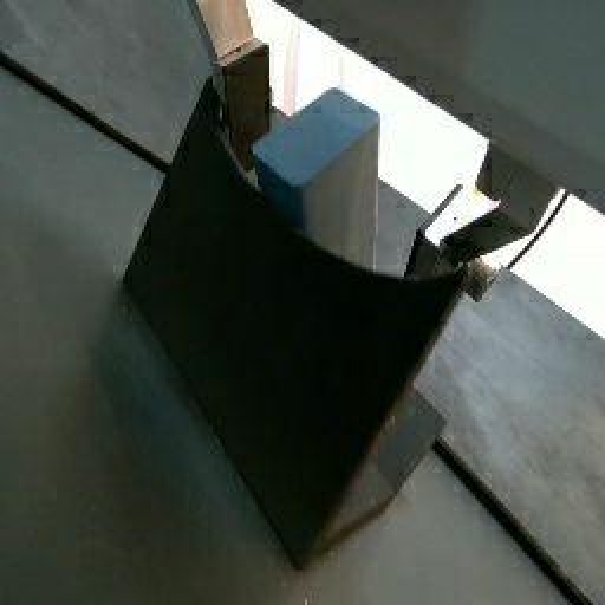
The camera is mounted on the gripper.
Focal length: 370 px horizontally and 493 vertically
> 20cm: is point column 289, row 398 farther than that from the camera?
no
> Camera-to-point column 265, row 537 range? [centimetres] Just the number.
10.3
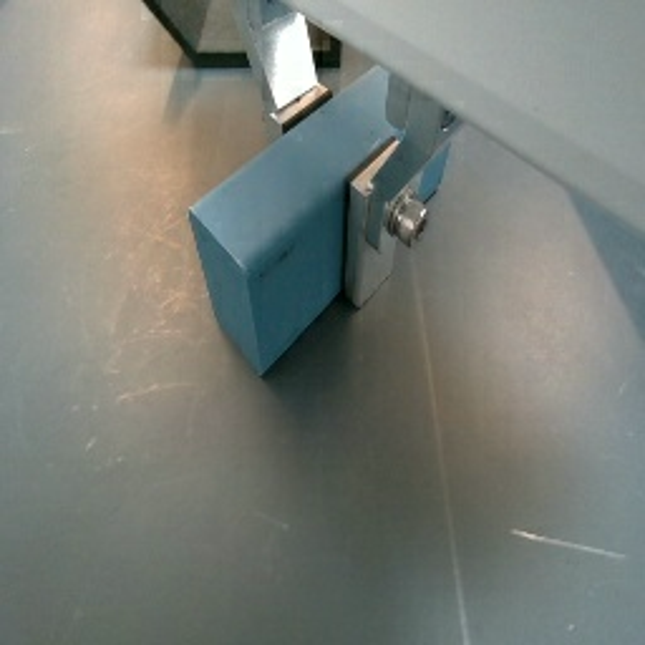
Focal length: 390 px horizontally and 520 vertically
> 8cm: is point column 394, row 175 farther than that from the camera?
yes
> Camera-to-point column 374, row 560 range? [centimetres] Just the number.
10.4
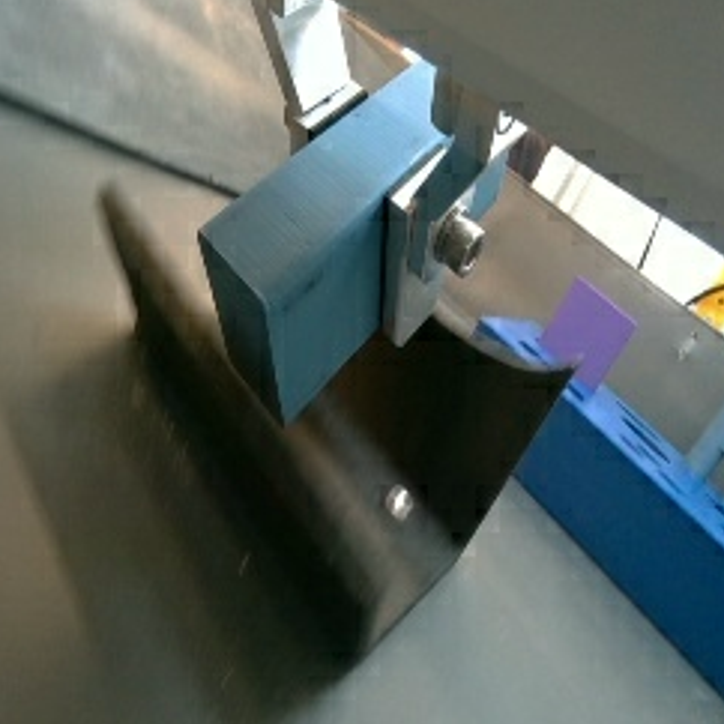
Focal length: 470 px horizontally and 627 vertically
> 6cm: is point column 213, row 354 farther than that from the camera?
yes
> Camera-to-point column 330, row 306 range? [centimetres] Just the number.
11.1
